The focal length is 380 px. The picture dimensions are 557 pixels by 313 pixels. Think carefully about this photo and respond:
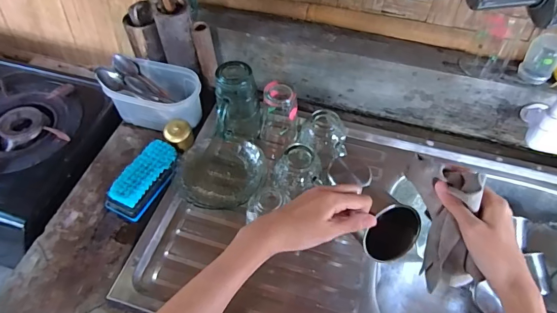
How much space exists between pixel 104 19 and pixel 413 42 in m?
0.623

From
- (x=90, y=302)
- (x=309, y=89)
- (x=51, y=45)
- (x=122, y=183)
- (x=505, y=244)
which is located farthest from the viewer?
(x=51, y=45)

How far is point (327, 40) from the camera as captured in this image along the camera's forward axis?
650mm

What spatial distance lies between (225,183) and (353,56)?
0.967 feet

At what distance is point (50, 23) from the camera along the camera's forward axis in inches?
33.16

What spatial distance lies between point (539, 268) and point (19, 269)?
775mm

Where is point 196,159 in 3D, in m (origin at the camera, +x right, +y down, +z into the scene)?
(-0.136, 0.005, 0.630)

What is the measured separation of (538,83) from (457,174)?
33.6 centimetres

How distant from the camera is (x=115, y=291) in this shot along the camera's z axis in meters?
0.508

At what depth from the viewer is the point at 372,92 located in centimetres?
66.6

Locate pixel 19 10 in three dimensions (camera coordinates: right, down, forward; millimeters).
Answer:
(-573, -323, 841)

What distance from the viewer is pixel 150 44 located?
654 millimetres

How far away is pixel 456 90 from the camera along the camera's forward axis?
0.620 m

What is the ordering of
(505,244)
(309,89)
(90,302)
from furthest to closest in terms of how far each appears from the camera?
(309,89)
(90,302)
(505,244)

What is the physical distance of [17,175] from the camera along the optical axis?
2.100 ft

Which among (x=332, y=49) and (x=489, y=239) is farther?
(x=332, y=49)

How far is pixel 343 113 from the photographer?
72.2cm

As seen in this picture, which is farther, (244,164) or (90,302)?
(244,164)

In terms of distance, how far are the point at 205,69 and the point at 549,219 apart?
2.145 feet

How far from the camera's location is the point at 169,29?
0.606m

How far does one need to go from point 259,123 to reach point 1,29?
2.360 feet

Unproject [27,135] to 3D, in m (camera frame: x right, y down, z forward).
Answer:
(-0.468, -0.039, 0.710)

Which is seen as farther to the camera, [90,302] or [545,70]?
[545,70]
